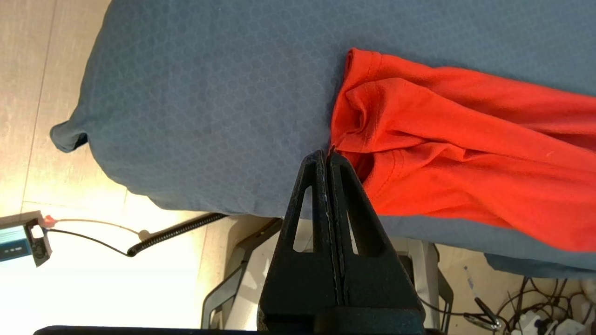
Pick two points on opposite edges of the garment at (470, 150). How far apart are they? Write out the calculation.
Actual size ≈ 12.8 cm
Opposite edges: (457, 219), (485, 74)
Size in the image = sqrt((485 - 457)^2 + (219 - 74)^2) = 148 px
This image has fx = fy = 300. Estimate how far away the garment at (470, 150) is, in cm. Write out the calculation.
Depth = focal length * actual size / size in the image = 300 * 12.8 / 148 = 25.9 cm
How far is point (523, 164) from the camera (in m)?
0.263
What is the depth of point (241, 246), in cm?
66.6
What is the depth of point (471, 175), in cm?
25.0
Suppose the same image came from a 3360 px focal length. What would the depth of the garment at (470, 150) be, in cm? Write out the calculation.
Depth = focal length * actual size / size in the image = 3360 * 12.8 / 148 = 290.6 cm
